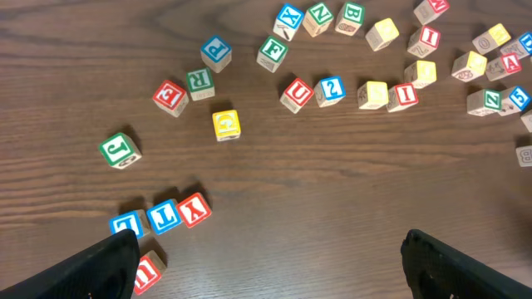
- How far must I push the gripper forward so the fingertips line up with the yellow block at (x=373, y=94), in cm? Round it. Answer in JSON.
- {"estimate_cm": 29}
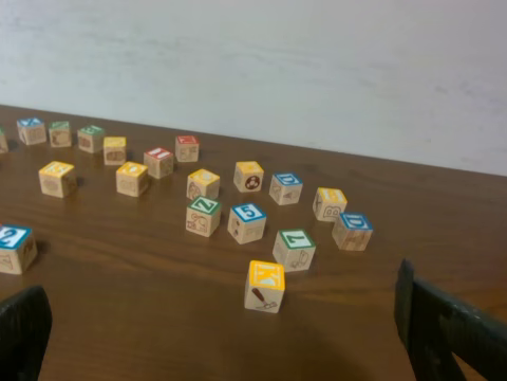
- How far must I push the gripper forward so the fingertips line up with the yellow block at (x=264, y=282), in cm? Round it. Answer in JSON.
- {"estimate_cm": 16}
